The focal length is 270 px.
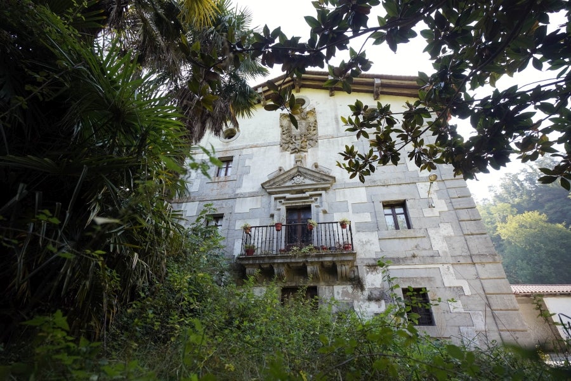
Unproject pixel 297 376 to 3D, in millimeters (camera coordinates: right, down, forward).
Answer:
(81, 1221, 1761)

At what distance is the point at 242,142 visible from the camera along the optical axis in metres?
9.66

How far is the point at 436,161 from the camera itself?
3238mm

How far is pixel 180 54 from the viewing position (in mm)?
5238

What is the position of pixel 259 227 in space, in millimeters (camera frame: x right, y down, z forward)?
(-716, 992, 7277)

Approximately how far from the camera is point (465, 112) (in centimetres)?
276

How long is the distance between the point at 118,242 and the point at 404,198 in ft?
22.4

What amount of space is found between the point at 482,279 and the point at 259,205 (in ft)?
19.0

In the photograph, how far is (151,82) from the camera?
3523mm

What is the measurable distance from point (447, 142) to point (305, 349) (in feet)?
8.96

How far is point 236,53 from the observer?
2.42 metres

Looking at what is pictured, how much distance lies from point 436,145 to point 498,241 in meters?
33.9

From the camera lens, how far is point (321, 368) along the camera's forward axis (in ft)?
6.20

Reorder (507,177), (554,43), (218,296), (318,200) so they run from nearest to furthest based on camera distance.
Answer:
(554,43) < (218,296) < (318,200) < (507,177)

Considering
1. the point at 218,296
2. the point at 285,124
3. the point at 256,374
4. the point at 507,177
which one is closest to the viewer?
the point at 256,374

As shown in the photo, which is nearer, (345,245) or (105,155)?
(105,155)

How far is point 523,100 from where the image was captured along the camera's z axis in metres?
2.53

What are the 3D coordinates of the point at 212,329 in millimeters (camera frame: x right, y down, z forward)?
(-735, 1402, 2707)

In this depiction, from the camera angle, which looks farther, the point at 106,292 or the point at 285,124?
the point at 285,124

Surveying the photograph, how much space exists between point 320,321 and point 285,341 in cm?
116

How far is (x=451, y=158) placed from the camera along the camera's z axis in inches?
123

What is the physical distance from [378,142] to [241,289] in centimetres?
475
